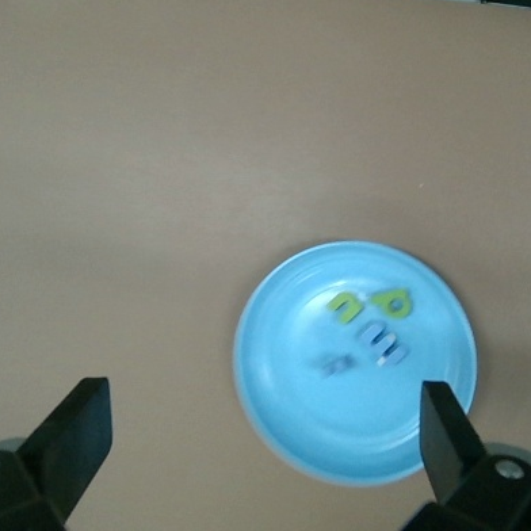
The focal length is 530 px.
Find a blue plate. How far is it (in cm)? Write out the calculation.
Position in the image: (352, 321)
Edge pixels: (277, 453), (427, 268)
Size in pixels = √((427 - 277)² + (453 - 268)²) = 238 px
True size ≈ 20.3 cm
Depth = focal length · true size / size in pixels = 530 · 20.3 / 238 = 45.2 cm
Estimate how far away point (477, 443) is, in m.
0.116
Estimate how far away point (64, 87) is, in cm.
52.6
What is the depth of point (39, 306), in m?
0.518
